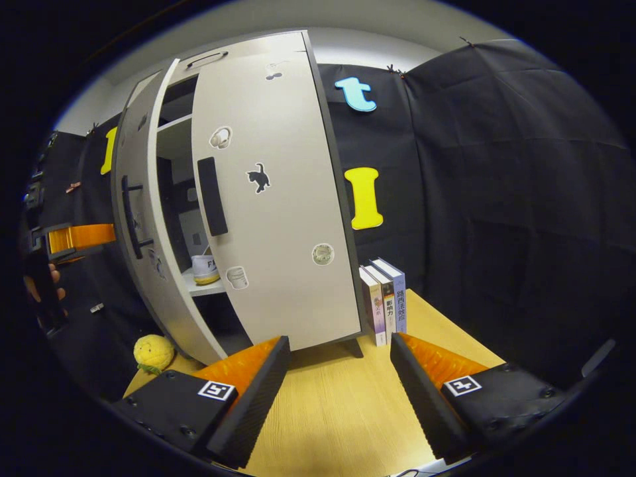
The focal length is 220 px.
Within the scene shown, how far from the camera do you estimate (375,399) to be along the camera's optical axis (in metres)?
0.33

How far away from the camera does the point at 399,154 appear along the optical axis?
0.88 m

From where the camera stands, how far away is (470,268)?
0.80m

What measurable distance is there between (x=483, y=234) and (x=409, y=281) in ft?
1.61

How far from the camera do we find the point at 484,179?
0.64m

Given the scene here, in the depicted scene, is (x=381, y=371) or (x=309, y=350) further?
(x=309, y=350)

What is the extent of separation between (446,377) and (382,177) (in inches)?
36.78

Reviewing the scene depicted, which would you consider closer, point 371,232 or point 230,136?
point 230,136

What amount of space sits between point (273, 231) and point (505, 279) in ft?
3.06

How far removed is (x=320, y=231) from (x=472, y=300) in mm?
920

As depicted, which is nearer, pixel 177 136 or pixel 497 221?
pixel 177 136

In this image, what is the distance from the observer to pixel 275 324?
16.39 inches

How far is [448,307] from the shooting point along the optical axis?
0.94 metres

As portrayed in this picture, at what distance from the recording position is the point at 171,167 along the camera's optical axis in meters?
0.59

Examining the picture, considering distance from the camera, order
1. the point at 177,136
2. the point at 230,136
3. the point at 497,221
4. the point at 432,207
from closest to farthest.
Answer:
the point at 230,136
the point at 177,136
the point at 497,221
the point at 432,207

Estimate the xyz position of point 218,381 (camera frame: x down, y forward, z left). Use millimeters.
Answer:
(80, 74, 53)

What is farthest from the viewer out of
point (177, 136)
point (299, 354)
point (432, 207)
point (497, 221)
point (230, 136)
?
point (432, 207)

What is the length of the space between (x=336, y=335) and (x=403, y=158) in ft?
2.96

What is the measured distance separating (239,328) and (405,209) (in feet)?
2.94

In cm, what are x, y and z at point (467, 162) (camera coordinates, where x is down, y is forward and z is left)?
(-38.1, 68.8, -63.4)

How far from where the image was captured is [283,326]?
0.42m

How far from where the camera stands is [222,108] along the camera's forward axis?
0.31m

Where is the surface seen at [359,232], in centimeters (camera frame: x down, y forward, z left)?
(-3.1, 90.1, -17.8)
